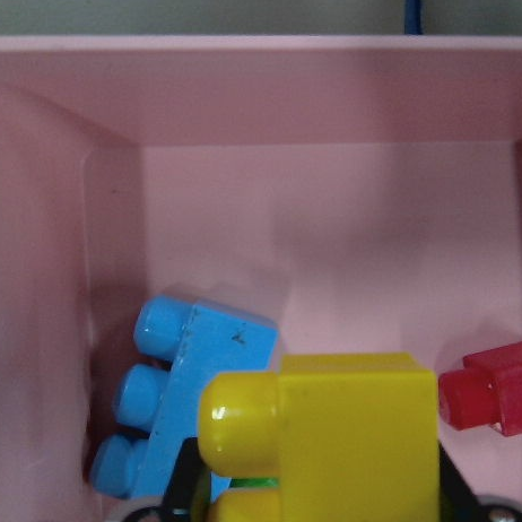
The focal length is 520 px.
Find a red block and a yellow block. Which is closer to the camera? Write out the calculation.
Red block: pixel (518, 388), depth ≈ 22.4 cm
Yellow block: pixel (342, 426), depth ≈ 13.4 cm
Compare the depths: 13.4 < 22.4
Closer: yellow block
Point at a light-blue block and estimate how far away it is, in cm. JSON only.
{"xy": [207, 337], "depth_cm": 20.9}
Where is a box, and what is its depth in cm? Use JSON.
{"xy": [423, 196], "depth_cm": 24.7}
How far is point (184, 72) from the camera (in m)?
0.153
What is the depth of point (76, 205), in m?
0.227
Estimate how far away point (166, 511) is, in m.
0.114
